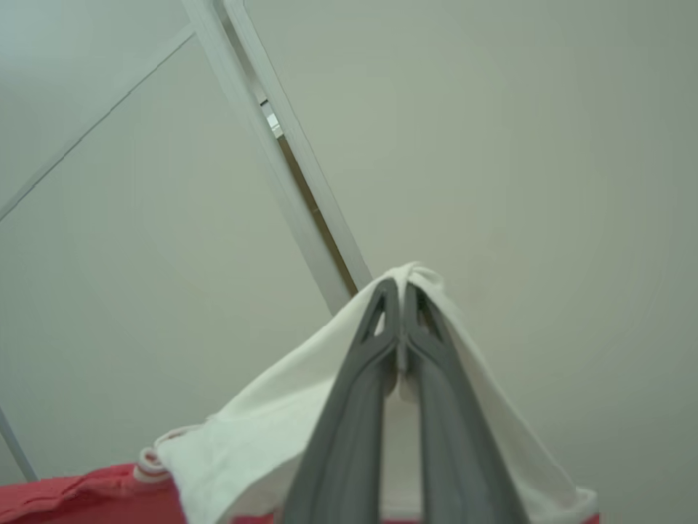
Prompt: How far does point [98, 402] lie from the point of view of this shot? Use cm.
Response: 79.0 centimetres.

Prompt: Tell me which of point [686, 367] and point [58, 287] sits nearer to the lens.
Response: Point [686, 367], by the look of it.

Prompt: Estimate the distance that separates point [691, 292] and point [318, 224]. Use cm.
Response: Best guess: 50.4 centimetres.

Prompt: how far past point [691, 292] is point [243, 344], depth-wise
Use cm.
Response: It's 24.9 centimetres deeper.

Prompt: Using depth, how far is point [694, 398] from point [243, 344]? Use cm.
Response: Around 64.9 centimetres.

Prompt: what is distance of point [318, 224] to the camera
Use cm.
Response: 56.9 centimetres or so.

